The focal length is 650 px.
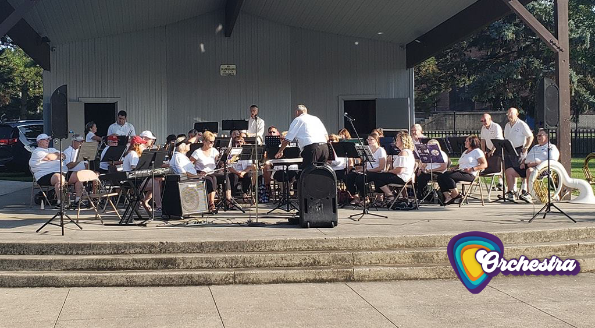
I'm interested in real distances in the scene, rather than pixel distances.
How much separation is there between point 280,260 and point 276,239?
357mm

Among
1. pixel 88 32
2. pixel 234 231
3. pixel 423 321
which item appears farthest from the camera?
pixel 88 32

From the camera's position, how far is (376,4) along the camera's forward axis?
55.7 feet

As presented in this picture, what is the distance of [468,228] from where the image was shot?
898 centimetres

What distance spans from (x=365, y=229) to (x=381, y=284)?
156 centimetres

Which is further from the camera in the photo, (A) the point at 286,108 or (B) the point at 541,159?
(A) the point at 286,108

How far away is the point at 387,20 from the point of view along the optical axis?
18047 millimetres

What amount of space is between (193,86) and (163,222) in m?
10.0

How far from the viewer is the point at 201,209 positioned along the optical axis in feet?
34.6

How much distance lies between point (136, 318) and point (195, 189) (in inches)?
181

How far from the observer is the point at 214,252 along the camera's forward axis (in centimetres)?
795

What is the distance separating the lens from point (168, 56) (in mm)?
19422

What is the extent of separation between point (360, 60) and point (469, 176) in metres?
9.33

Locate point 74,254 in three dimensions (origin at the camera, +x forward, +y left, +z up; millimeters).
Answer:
(7887, 2693, -1094)

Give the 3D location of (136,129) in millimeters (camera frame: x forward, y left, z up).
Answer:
(19203, 4712, 1007)

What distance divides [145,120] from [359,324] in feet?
47.8

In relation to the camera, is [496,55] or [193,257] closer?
[193,257]

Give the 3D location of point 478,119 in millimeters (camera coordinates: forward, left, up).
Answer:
(37469, -10393, 2532)

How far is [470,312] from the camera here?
6.18m

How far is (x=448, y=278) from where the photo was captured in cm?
770

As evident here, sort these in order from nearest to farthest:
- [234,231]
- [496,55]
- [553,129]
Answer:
[234,231]
[553,129]
[496,55]

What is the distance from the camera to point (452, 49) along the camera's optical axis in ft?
101

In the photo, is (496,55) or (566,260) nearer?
(566,260)
